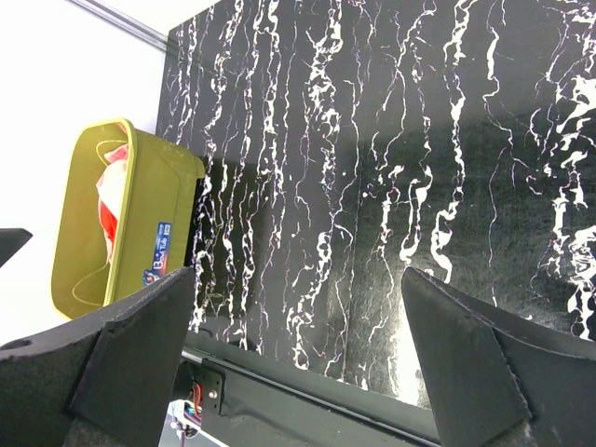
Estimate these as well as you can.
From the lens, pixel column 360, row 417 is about 19 inches away.
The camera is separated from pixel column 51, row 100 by 30 inches.
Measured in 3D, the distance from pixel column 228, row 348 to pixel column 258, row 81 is 19 inches.
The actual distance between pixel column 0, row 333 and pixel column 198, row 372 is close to 16 inches.
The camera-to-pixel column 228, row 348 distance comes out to 25 inches.
